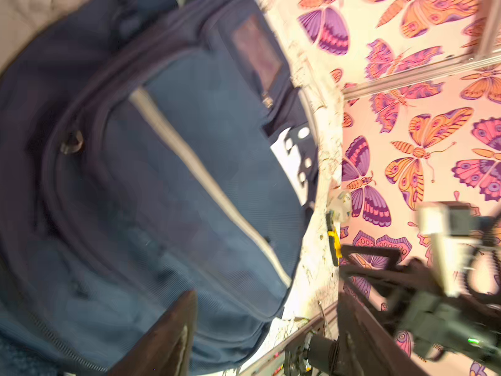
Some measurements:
How far is the bag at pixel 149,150 laterally from where the fingertips are?
7.3 cm left.
Give the distance from the end effector fingertips to the zip at pixel 141,99.
13.4 cm.
how far forward must the claw go to be level with the bag
6.9 cm.
